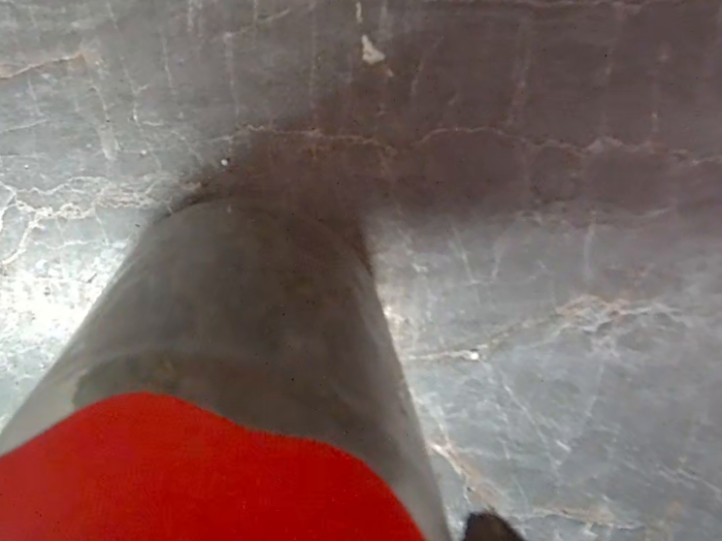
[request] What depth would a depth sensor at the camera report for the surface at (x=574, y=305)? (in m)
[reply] 0.191 m.
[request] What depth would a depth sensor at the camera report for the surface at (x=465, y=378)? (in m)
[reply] 0.196 m.
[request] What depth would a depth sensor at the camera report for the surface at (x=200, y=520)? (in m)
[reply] 0.067 m.
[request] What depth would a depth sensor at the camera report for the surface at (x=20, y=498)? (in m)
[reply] 0.070 m.
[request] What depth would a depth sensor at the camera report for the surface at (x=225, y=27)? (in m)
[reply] 0.158 m.
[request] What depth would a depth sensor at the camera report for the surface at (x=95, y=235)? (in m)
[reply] 0.172 m.
